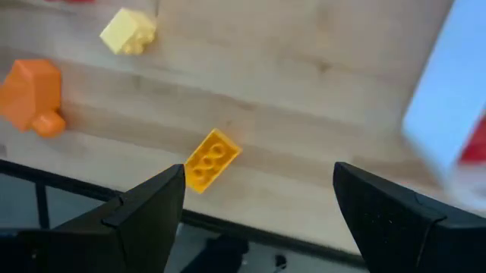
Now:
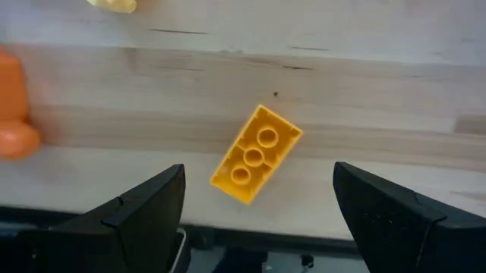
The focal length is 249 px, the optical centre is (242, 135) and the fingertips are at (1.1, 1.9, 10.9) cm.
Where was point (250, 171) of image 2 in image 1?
[204, 171]
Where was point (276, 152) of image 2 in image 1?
[222, 161]
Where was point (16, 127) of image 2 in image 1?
[51, 116]
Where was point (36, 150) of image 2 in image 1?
[62, 133]
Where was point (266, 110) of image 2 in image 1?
[218, 133]
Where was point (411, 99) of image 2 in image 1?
[318, 139]
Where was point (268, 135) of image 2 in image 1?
[218, 149]
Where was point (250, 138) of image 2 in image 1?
[206, 150]
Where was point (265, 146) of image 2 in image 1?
[215, 156]
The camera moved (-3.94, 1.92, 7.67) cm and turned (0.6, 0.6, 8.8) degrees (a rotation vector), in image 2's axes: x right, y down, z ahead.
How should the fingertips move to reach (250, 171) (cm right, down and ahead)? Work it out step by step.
In image 1: (204, 171)
Lens distortion: small
Corrected for the turn = (204, 171) rotated by (-0.6, -0.6, -8.8) degrees = (207, 179)
Parallax in x = 207 - 250 = -43 px
Pixels from centre = 207 - 242 = -35 px
Depth = (focal length · move right - pixels from centre · move ahead) / parallax = (249 · (-3.94) - (-35) · 7.67) / (-43) = (-981.06 - (-268.45)) / (-43) = -712.61 / (-43) = 16.6 cm
Right of the camera = (x - centre x) · depth / focal length = (250 - 242) · 16.6 / 249 = 0.5 cm
Down from the camera = (y - centre y) · depth / focal length = (171 - 135) · 16.6 / 249 = 2.4 cm
From the fingertips = (right, down, depth) - fingertips = (0.5, 2.4, 16.6) - (1.1, 1.9, 10.9) = (-0.6, 0.5, 5.7) cm
If I closed now, would that point be between the fingertips? no
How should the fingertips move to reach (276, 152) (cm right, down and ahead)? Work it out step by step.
In image 1: (222, 161)
Lens distortion: small
Corrected for the turn = (222, 161) rotated by (-0.6, -0.6, -8.8) degrees = (224, 167)
Parallax in x = 224 - 276 = -52 px
Pixels from centre = 224 - 242 = -18 px
Depth = (focal length · move right - pixels from centre · move ahead) / parallax = (249 · (-3.94) - (-18) · 7.67) / (-52) = (-981.06 - (-138.06)) / (-52) = -843 / (-52) = 16.2 cm
Right of the camera = (x - centre x) · depth / focal length = (276 - 242) · 16.2 / 249 = 2.2 cm
Down from the camera = (y - centre y) · depth / focal length = (152 - 135) · 16.2 / 249 = 1.1 cm
From the fingertips = (right, down, depth) - fingertips = (2.2, 1.1, 16.2) - (1.1, 1.9, 10.9) = (1.1, -0.8, 5.3) cm
If I closed now, would that point be between the fingertips? no
